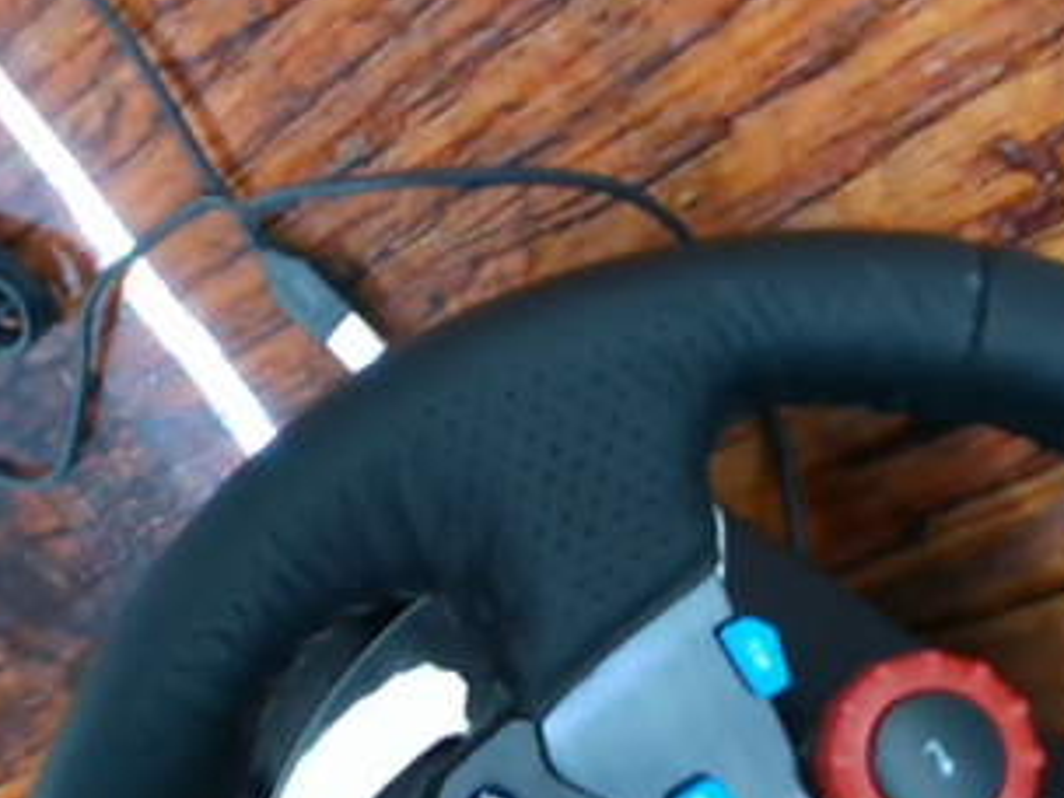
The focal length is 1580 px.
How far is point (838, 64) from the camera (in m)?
0.34
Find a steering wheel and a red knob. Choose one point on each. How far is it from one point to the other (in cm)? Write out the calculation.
Steering wheel: at (484, 481), depth ≈ 25.3 cm
Red knob: at (929, 754), depth ≈ 25.6 cm
Difference across the image ≈ 8.4 cm
Depth difference = 25.6 − 25.3 = 0.3 cm
Straight-line distance = √(difference across the image² + depth difference²) = √(8.4² + 0.3²) = 8.4 cm
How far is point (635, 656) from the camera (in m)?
0.26
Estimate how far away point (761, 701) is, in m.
0.26
